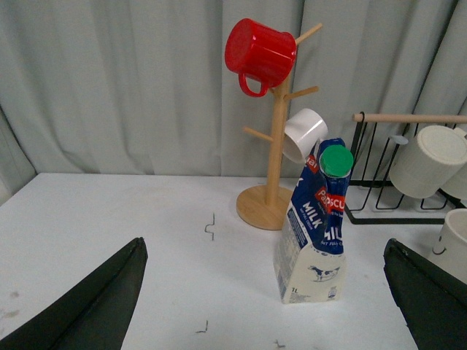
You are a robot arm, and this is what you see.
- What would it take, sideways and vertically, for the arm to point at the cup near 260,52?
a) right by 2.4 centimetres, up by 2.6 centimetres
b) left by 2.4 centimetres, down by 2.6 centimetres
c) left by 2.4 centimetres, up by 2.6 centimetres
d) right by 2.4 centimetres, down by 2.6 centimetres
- a)
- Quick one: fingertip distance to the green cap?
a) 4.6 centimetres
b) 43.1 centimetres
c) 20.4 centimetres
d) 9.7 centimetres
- c)
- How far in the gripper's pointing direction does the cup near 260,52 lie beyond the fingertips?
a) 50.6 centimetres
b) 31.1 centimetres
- b)
